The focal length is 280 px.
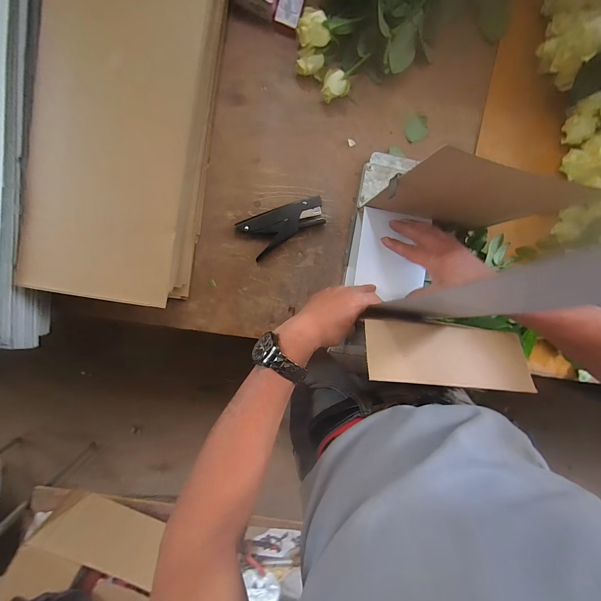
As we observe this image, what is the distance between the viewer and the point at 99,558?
2.633 ft

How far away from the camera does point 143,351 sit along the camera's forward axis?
60.41 inches

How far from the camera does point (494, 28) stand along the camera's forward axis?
0.510 meters

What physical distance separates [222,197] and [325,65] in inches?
11.46

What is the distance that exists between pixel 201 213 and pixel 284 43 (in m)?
0.321

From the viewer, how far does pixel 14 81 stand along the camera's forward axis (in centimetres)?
38.6

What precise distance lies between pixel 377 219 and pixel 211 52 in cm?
36.7

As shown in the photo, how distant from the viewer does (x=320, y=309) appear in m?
0.350

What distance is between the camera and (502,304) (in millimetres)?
370

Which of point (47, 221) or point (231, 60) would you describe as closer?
point (47, 221)

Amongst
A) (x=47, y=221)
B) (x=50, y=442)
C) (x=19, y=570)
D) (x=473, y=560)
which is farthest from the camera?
(x=50, y=442)

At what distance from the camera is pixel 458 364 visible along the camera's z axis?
354mm

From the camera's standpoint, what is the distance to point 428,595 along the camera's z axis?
0.533 ft

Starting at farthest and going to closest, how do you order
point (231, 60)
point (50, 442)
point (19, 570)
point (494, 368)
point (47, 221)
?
point (50, 442)
point (19, 570)
point (231, 60)
point (47, 221)
point (494, 368)

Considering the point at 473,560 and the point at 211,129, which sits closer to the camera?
the point at 473,560

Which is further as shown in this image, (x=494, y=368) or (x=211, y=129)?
(x=211, y=129)

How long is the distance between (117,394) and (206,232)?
137.0 centimetres

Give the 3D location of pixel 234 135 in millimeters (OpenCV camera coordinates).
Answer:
(-117, -291, 497)

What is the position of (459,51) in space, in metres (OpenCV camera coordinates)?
(0.289, -0.452, 0.510)

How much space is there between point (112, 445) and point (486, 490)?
1505mm

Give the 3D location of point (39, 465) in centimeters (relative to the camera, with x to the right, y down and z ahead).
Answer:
(-121.0, 76.5, 130.4)

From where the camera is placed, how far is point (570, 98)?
514mm

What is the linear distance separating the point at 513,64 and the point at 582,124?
16.7 cm
